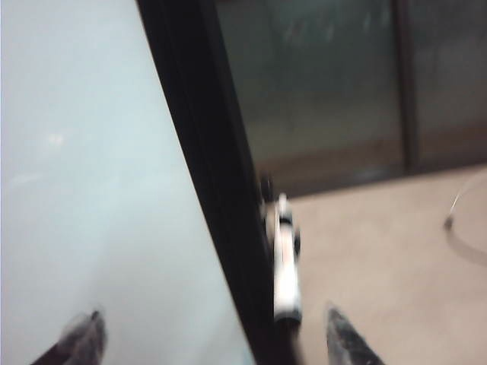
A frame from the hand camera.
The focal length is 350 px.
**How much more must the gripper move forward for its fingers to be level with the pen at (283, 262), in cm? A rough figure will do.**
roughly 10 centimetres

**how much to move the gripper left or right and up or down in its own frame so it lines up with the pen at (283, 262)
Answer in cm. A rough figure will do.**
3 centimetres to the right; 8 centimetres down

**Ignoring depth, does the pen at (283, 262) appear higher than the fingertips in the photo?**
yes

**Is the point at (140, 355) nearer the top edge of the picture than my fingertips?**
no

